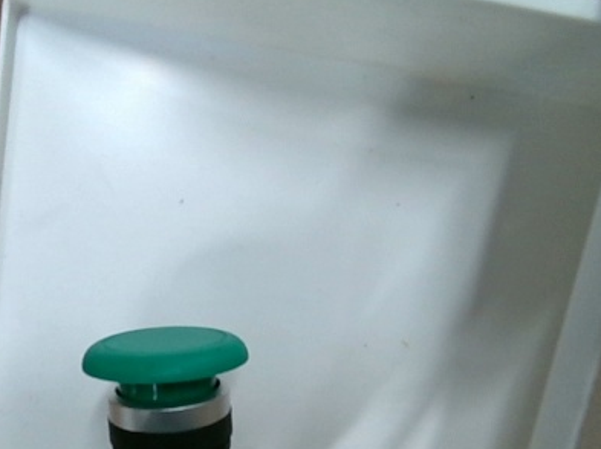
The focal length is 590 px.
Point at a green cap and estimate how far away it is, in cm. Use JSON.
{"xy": [164, 358], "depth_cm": 13.2}
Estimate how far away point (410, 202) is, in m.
0.186
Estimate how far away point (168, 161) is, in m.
0.181
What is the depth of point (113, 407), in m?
0.134
